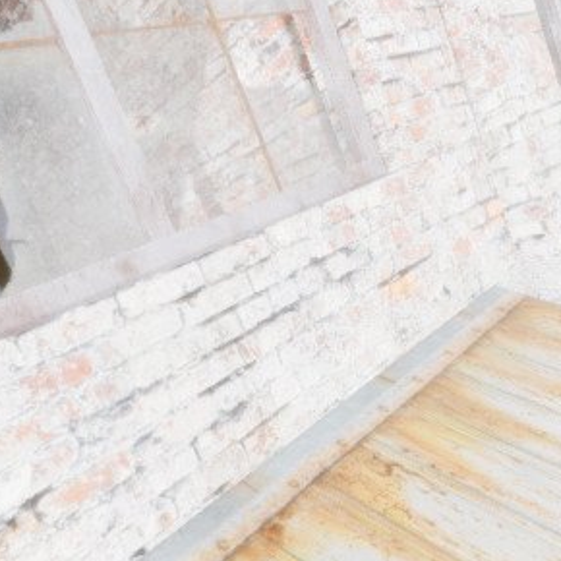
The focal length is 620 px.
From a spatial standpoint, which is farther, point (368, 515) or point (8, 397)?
point (368, 515)

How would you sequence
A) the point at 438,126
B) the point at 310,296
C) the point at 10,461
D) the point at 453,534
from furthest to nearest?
1. the point at 438,126
2. the point at 310,296
3. the point at 453,534
4. the point at 10,461

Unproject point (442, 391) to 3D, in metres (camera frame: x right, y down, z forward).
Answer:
(0.61, 0.44, 2.36)

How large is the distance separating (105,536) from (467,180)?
2444 mm

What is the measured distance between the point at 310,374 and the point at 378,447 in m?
0.35

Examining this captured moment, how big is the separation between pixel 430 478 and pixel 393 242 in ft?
3.58

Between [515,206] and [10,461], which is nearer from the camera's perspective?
[10,461]

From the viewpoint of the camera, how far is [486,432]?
7.05ft

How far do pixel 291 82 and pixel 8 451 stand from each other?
2757mm

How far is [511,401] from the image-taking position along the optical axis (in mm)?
2318

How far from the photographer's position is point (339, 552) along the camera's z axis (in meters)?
1.64

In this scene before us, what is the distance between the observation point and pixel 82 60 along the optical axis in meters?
1.98

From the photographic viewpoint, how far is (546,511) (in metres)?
1.82

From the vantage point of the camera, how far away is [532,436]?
2.14 m

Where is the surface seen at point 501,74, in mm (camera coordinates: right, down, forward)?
(1038, -942, 3231)

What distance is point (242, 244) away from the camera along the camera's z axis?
211 centimetres

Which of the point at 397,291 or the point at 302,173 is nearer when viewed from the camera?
the point at 397,291

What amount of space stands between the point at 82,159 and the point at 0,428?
4095 mm

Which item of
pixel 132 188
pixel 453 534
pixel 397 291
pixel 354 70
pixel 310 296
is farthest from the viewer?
pixel 354 70

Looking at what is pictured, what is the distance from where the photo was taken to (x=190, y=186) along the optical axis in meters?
4.45

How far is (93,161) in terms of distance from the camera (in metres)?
5.09

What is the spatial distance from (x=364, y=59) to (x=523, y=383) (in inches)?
59.9

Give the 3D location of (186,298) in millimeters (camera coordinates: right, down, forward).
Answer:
(-293, 68, 1902)
